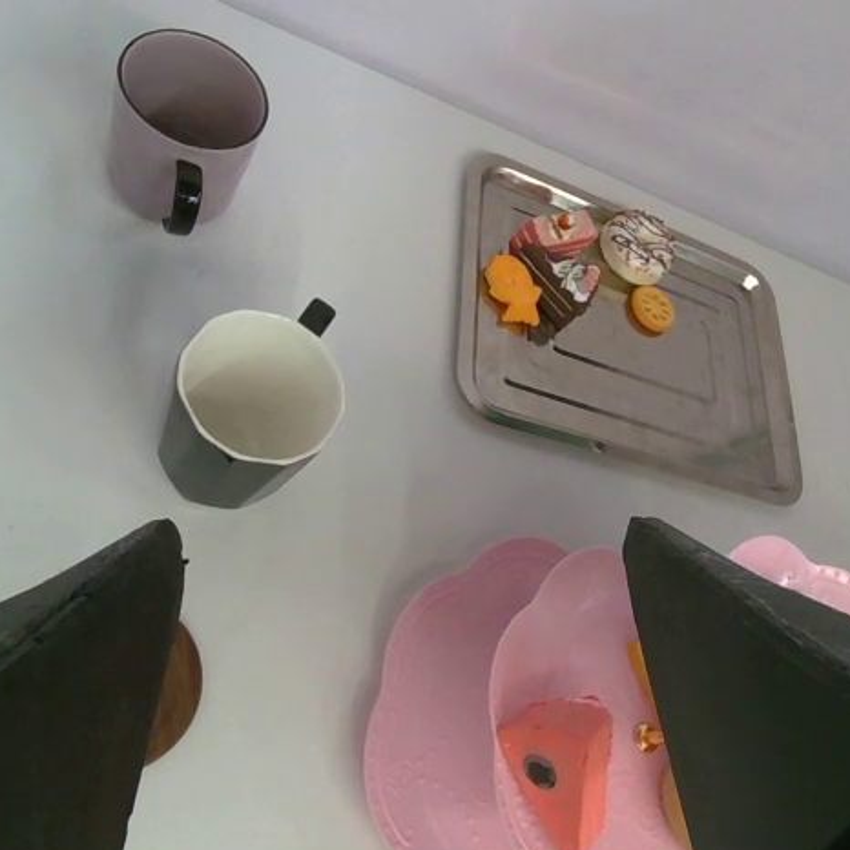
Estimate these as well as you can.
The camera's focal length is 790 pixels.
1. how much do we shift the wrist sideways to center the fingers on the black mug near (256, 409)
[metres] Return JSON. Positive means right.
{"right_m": -0.089}
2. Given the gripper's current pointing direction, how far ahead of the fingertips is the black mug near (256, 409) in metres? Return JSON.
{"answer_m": 0.227}
